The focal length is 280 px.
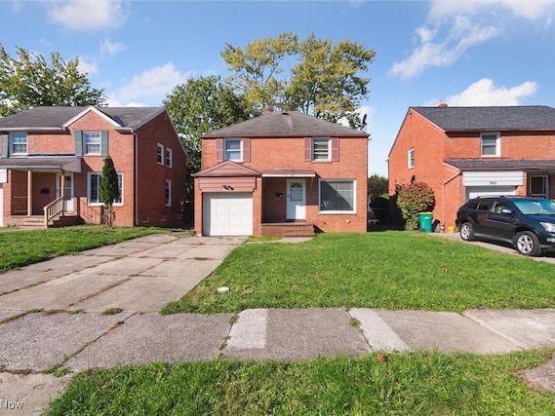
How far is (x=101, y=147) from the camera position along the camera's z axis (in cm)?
1699

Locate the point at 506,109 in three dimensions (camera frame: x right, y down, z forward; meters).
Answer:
(15.61, -6.71, 19.03)

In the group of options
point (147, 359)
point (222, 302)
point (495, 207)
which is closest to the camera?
point (147, 359)

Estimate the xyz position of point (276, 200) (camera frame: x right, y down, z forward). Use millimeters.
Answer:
(-41, -433, 15463)

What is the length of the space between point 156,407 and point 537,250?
10326mm

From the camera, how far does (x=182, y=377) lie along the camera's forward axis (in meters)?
2.42

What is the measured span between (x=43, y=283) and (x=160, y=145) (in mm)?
15865

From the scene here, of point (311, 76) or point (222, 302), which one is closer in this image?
point (222, 302)

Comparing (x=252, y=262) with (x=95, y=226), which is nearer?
(x=252, y=262)

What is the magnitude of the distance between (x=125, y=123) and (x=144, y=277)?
15.0m

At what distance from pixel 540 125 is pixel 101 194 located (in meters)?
25.6

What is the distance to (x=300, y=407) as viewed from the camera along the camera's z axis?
209cm

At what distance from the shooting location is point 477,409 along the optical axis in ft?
6.66

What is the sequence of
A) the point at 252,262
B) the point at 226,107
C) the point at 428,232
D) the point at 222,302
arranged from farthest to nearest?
the point at 226,107, the point at 428,232, the point at 252,262, the point at 222,302

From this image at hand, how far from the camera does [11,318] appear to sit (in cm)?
394

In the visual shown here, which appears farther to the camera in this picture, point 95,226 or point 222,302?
point 95,226

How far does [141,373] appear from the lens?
2.51 meters

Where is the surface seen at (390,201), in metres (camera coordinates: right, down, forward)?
(8.49, -0.52, 21.06)

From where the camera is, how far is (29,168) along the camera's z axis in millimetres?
15865

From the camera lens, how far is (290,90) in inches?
1148

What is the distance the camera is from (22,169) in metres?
16.0

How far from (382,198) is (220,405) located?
2173 centimetres

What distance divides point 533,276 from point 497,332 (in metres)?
3.48
